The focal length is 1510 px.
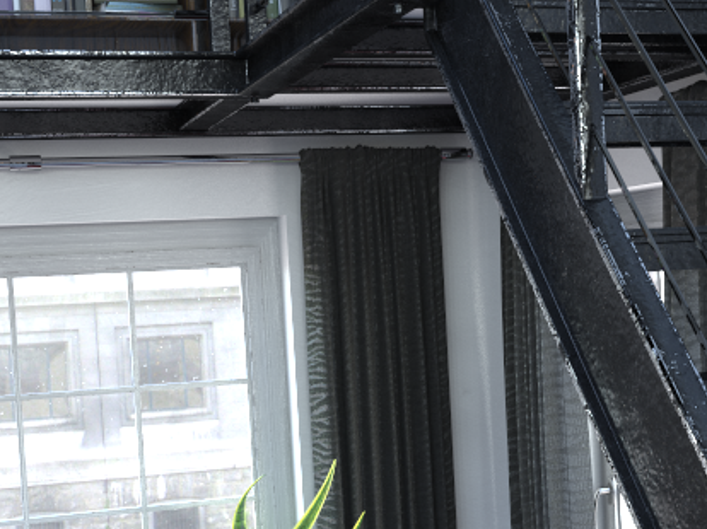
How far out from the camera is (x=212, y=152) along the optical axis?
4.30 metres

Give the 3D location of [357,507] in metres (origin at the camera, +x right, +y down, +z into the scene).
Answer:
(0.01, 0.68, 4.23)

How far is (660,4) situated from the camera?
7.29 feet

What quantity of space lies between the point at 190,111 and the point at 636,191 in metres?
1.21

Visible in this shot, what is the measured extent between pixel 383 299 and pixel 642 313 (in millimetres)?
2660

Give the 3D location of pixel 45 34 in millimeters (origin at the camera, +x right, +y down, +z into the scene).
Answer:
(-801, -601, 4158)

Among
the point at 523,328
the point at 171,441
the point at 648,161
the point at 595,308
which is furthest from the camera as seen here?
the point at 171,441

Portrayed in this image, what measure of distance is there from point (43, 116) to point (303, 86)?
1026mm

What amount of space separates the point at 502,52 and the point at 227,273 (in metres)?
2.49

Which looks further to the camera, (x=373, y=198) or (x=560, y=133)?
(x=373, y=198)

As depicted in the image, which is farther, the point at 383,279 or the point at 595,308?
the point at 383,279

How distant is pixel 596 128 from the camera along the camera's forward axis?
1775 millimetres

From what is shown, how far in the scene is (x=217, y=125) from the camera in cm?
426

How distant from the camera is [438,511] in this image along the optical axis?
4.33 m

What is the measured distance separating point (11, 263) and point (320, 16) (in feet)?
6.01

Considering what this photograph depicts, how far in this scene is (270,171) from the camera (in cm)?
435

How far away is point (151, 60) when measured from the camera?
3.34 m

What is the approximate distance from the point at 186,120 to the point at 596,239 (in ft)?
8.57

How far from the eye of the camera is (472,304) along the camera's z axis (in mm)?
4485

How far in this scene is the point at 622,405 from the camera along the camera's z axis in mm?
1723

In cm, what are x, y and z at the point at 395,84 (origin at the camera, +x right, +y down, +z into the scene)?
(10, -41, 347)

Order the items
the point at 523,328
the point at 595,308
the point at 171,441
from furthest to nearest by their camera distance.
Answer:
the point at 171,441 > the point at 523,328 > the point at 595,308

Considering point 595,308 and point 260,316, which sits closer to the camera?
point 595,308
